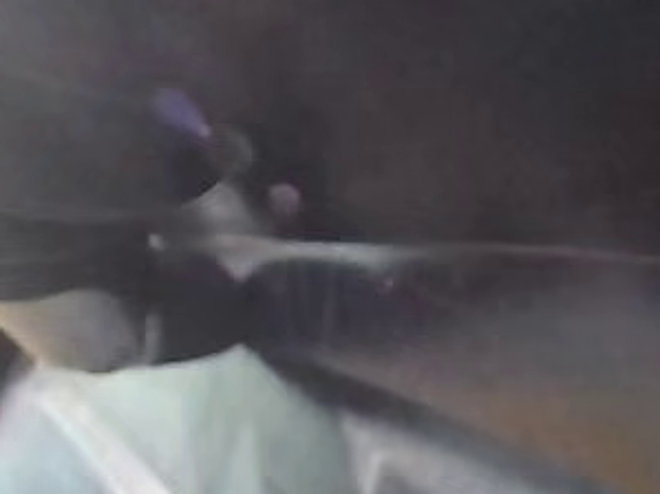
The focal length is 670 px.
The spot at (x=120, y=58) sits 2 inches from the camera.
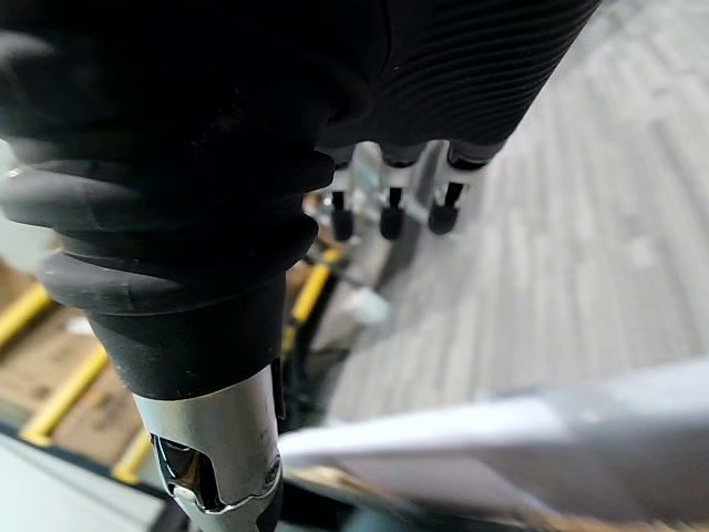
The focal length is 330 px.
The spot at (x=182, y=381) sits 3 inches from the camera.
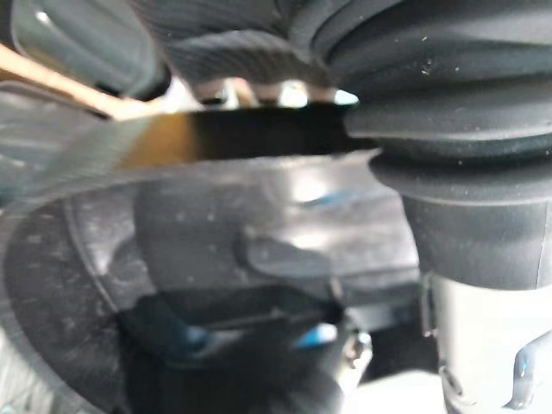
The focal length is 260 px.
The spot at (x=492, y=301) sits 3 inches from the camera.
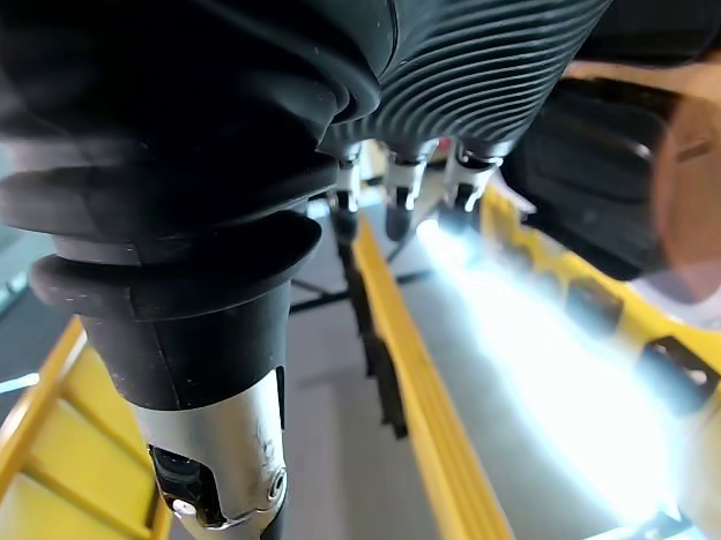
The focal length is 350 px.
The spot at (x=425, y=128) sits 5 inches from the camera.
